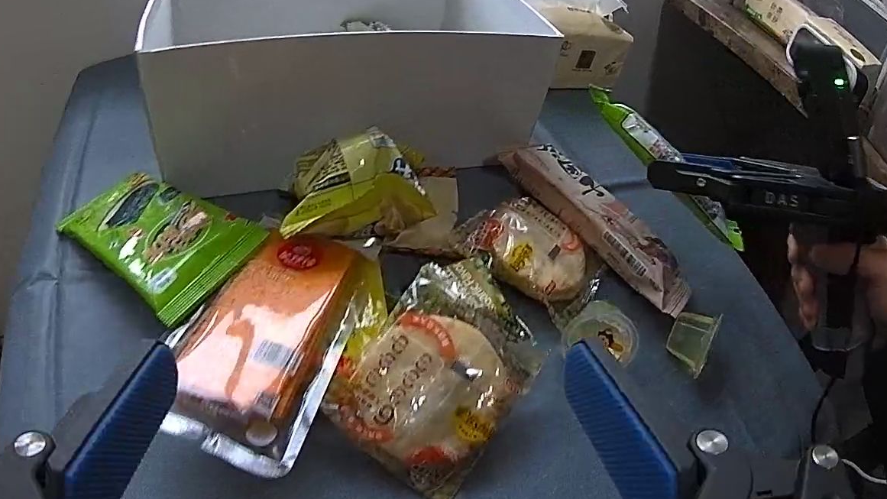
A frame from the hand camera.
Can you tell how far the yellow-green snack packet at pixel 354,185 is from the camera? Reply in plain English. 10 inches.
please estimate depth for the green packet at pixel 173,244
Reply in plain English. Depth: 10 inches.
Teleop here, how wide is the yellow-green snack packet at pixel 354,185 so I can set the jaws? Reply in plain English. About 3 inches across.
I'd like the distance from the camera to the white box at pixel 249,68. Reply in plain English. The camera is 10 inches from the white box at pixel 249,68.
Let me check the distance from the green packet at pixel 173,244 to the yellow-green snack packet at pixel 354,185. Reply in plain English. Somewhere around 4 inches.
